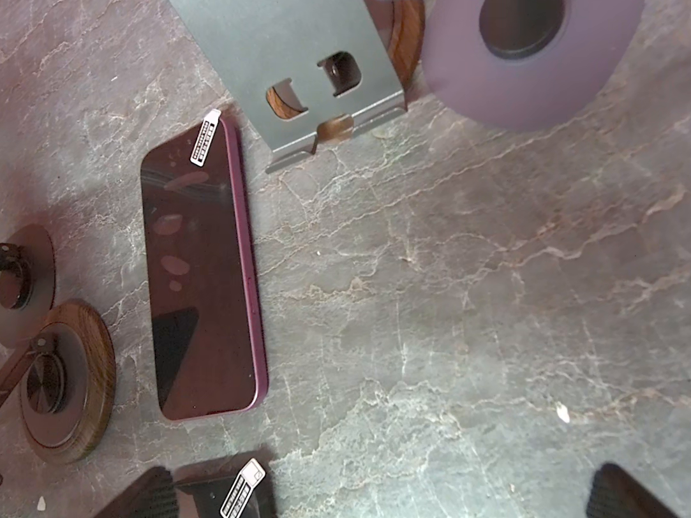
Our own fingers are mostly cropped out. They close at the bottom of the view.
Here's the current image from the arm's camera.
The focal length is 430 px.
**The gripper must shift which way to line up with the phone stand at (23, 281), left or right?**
left

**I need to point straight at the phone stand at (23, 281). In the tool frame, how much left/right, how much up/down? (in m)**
0.248 left, 0.070 down

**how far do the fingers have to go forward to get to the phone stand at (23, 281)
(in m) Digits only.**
0.206

